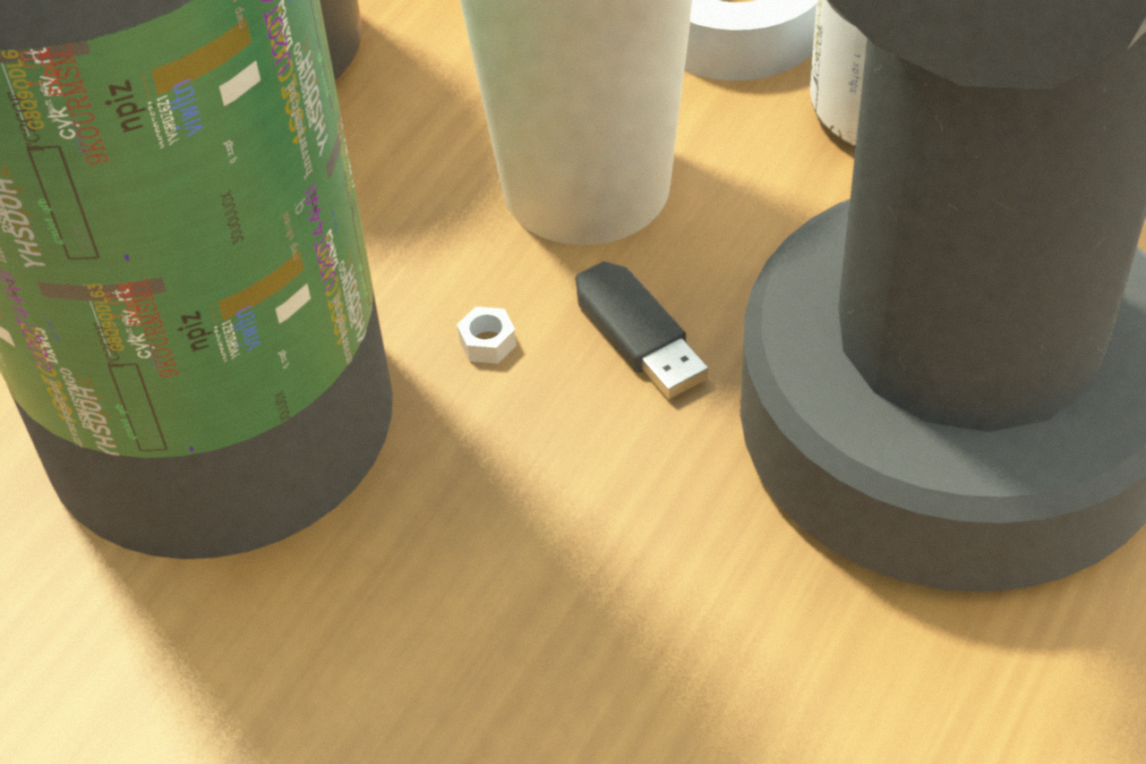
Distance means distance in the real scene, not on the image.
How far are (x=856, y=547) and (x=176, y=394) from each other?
0.506 feet

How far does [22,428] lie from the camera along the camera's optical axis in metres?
0.455

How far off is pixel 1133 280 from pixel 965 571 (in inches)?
3.24

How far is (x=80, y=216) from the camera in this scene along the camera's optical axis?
1.111 feet

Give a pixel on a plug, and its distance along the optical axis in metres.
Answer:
[638, 327], 0.458 metres

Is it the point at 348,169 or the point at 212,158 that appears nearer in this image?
the point at 212,158

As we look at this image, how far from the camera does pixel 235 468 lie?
40.4 cm

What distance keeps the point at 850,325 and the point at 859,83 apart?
104mm

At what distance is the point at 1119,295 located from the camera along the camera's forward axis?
0.387 m

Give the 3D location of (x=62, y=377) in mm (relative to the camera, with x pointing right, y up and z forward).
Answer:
(-107, 1, 379)

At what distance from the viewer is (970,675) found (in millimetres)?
399

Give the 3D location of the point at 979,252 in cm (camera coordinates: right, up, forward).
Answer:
(8.0, 2.5, 35.7)

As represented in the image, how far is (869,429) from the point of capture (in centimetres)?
39.9

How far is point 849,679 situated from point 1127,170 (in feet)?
0.419

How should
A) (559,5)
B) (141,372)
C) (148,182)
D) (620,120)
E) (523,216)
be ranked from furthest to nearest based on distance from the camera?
1. (523,216)
2. (620,120)
3. (559,5)
4. (141,372)
5. (148,182)

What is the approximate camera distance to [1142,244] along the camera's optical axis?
1.570 ft

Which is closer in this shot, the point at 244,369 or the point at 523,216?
the point at 244,369

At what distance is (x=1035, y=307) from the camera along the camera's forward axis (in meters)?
0.367
